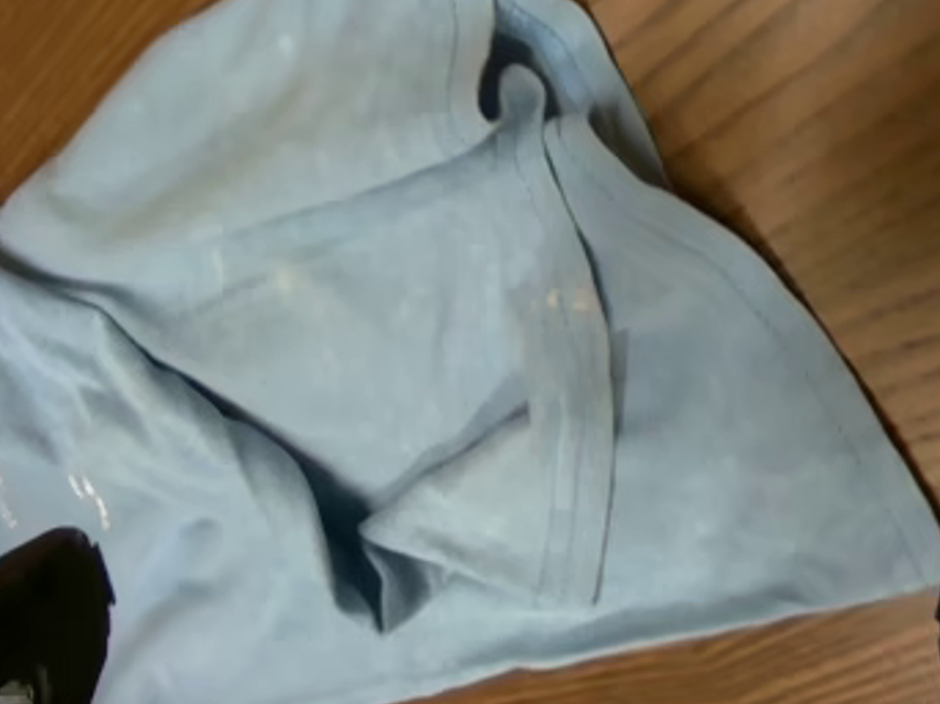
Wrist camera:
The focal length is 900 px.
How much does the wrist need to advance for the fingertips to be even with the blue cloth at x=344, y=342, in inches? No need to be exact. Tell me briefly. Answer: 6 inches or so.
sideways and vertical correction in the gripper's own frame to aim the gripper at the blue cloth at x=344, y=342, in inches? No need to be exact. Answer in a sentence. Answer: It's 2 inches to the left and 2 inches down in the gripper's frame.
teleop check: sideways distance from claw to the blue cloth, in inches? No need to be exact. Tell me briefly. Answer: From here, 2 inches to the left.
